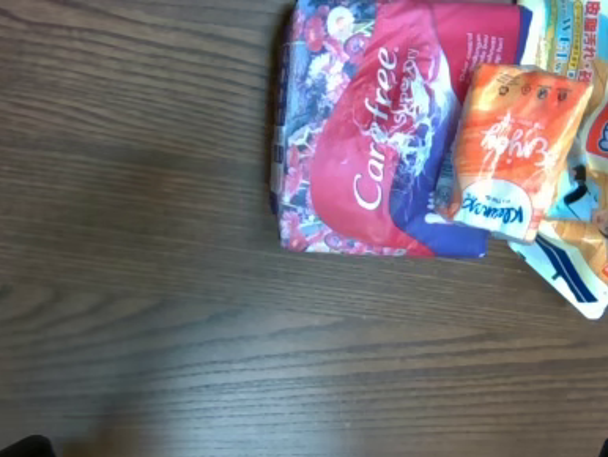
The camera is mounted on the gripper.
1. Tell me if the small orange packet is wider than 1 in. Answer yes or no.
Yes
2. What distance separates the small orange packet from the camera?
9.0 in
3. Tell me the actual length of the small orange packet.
2.9 in
